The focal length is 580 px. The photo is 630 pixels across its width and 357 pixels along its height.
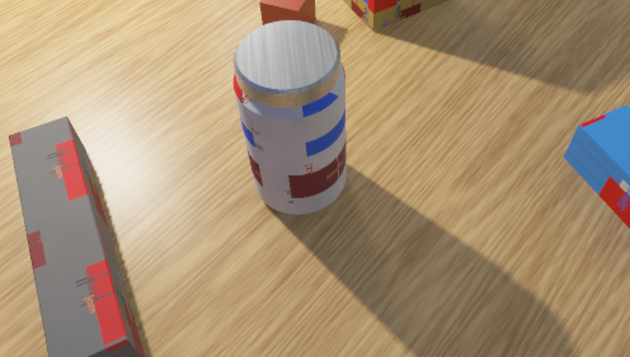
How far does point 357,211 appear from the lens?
0.43 m

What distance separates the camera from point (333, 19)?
55.3cm

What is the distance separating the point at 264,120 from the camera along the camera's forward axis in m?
0.34

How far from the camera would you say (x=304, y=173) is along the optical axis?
0.38 metres

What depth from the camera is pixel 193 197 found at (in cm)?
44.2

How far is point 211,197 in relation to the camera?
441 mm

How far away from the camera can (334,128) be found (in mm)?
364

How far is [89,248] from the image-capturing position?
373 millimetres

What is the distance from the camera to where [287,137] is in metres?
0.35
